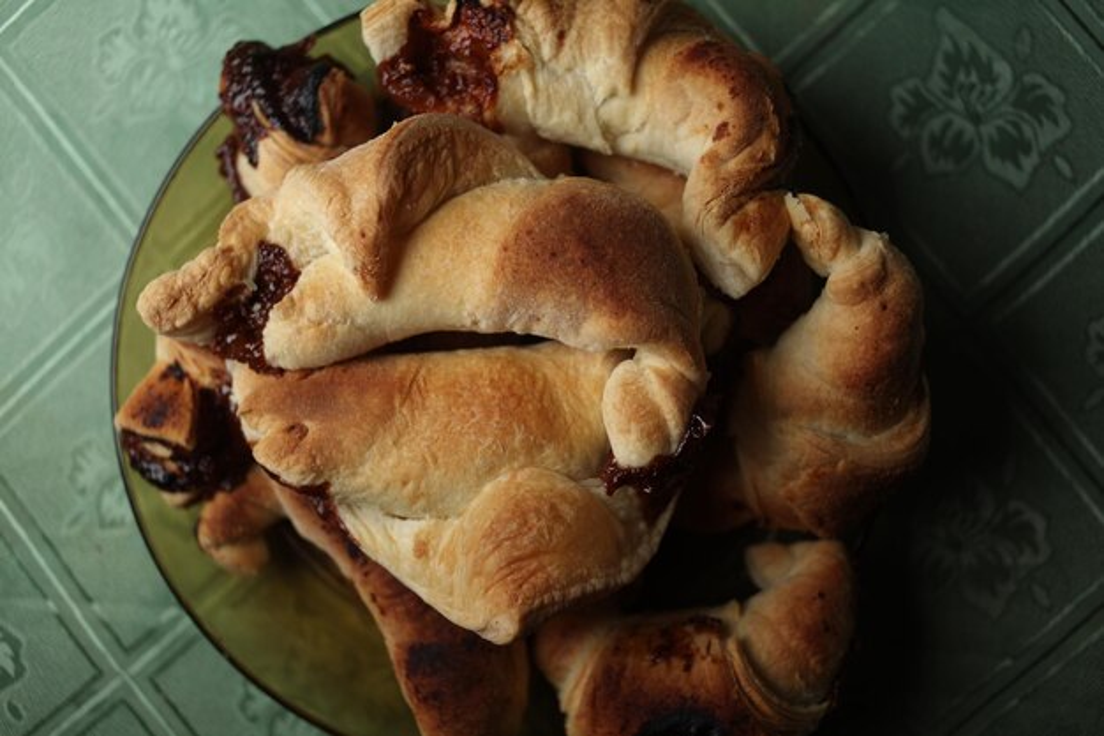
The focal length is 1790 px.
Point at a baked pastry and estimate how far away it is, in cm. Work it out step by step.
Location: (450, 274)
Edge pixels: (149, 285), (699, 306)
Size in pixels = sqrt((699 - 149)**2 + (306 - 285)**2) = 550 px
True size ~ 12.0 cm
Distance from the camera = focal length * true size / size in pixels = 1790 * 12.0 / 550 = 39.1 cm
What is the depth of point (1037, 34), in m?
0.503
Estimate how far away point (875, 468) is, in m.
0.440
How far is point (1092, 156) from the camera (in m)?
0.502
